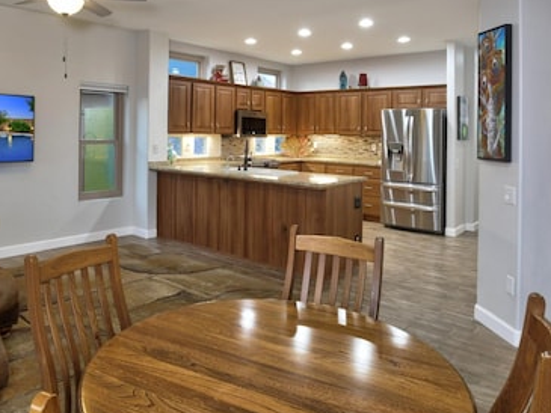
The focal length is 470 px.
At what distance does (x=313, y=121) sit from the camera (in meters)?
8.86

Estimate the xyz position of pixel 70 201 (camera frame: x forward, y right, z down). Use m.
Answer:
(5.51, -2.51, -0.06)

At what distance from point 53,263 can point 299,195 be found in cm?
349

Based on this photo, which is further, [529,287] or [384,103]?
[384,103]

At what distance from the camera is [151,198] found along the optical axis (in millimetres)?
6211

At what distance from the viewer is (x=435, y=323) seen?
3.83 meters

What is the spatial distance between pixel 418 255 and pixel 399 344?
462cm

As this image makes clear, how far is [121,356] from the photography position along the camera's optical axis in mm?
1373

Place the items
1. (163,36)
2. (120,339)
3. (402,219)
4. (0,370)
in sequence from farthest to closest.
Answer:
1. (402,219)
2. (163,36)
3. (0,370)
4. (120,339)

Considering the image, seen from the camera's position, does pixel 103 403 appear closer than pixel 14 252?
Yes

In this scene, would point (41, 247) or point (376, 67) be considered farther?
point (376, 67)

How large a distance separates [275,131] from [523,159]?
18.5 feet

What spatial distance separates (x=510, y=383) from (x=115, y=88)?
559 cm

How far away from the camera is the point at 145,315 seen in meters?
3.61

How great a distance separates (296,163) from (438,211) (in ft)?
8.50

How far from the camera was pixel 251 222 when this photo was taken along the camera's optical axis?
17.6ft

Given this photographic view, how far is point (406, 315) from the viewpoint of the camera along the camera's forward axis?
3.96 metres

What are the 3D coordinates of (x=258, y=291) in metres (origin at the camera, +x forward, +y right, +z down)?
(4.41, -0.17, 0.77)

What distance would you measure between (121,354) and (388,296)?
3.37 metres

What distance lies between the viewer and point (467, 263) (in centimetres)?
574

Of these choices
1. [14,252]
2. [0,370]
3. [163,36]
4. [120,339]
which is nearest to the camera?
[120,339]

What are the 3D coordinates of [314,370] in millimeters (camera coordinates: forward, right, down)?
(1383, 101, 451)

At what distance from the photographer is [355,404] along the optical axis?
1.22m
